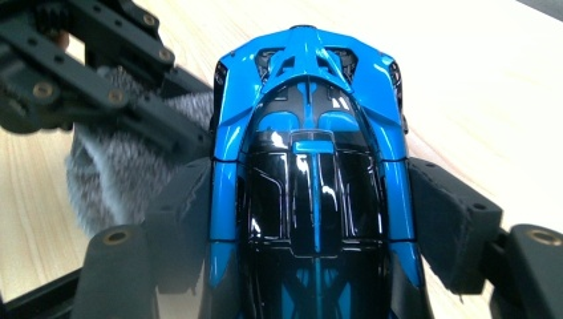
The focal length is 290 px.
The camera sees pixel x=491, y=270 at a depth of 6 cm.
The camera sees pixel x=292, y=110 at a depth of 9 cm.
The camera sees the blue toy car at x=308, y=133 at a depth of 8 cm.
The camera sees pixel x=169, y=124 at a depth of 12 cm.
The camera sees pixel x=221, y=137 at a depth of 8 cm.
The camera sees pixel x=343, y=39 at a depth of 10 cm.
